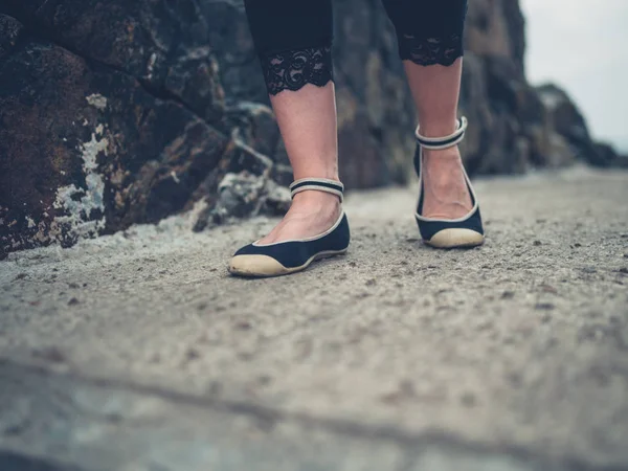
How far off is the shoe sole seen at [272, 265] from whoever took this picture (inches)? Round it.
38 inches
How far off is pixel [10, 155] from whoever took this picture (inches)? Round it.
43 inches
How far off is the black lace trim seen at [297, 68] from whoever took this picture (inches)? Round it.
41 inches
How far off is the ankle strap seen at [318, 186] from whoever took this picture (inches)? Round it.
42 inches
How far off is the black flat shoe seen at [447, 226] from whoever took this picture (inches)? Round it.
43 inches
How far off is pixel [240, 150] from whoever took this picture (inches)? Round it.
57 inches
what is distance of pixel [236, 339] to the camera
Measure in inches. Round it.
30 inches
